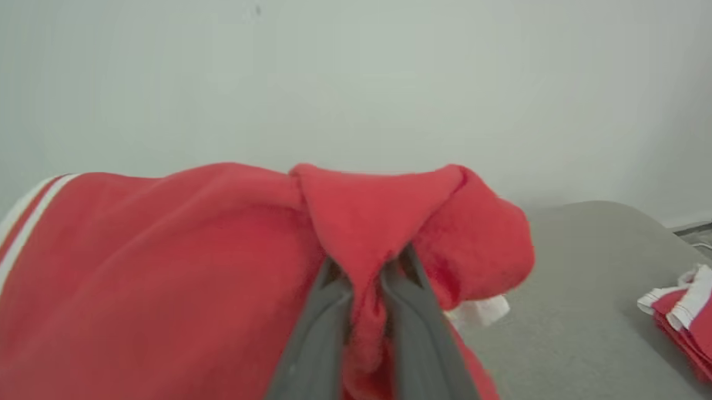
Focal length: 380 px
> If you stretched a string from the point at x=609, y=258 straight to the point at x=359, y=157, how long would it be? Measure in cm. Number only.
37.0
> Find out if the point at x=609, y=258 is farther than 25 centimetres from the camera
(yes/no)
Yes
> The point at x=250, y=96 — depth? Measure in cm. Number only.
45.2
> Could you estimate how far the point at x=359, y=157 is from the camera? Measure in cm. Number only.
55.3
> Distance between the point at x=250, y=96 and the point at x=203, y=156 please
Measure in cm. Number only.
9.7
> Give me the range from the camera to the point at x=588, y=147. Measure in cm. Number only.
72.2
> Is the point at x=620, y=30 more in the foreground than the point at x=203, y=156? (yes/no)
No
